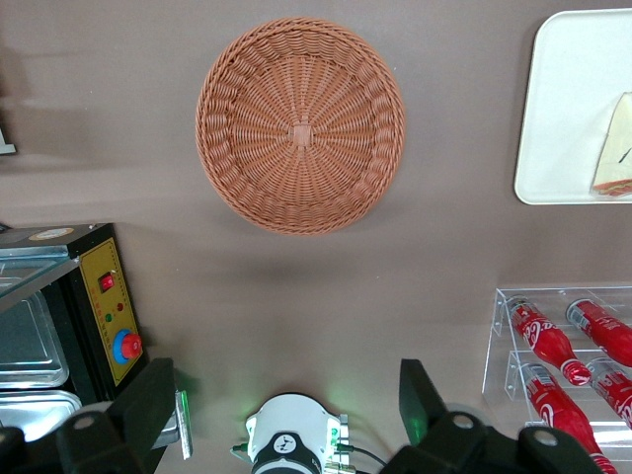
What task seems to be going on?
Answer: The robot seems to be handling food items on a table, though the exact task isn't clear.
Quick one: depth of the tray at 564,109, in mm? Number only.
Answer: 554
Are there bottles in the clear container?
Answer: Yes, there are red bottles in the clear container.
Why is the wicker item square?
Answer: It isn't square; the wicker item is round.
